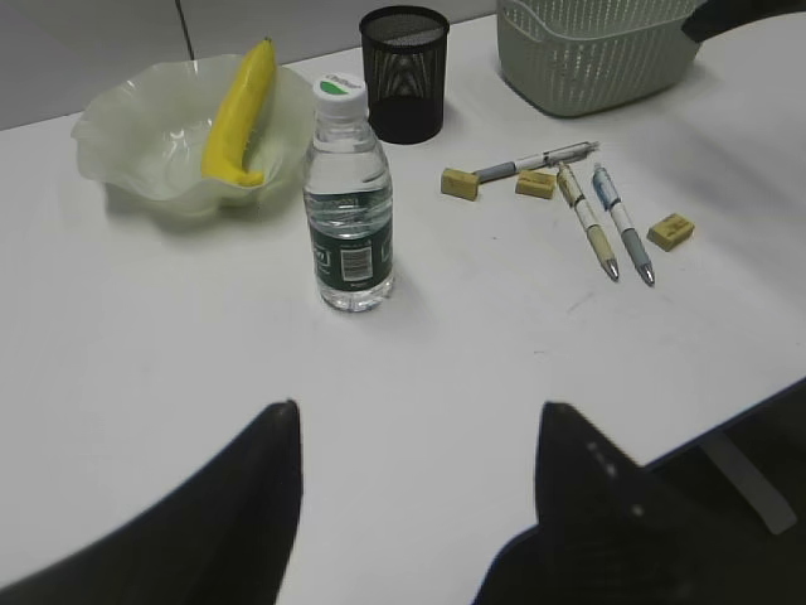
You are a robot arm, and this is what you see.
[request] How far away is the bottle from the hand's fingertips? Tell me briefly.
[reply] From the fingertips, the distance to the bottle comes to 27.9cm.
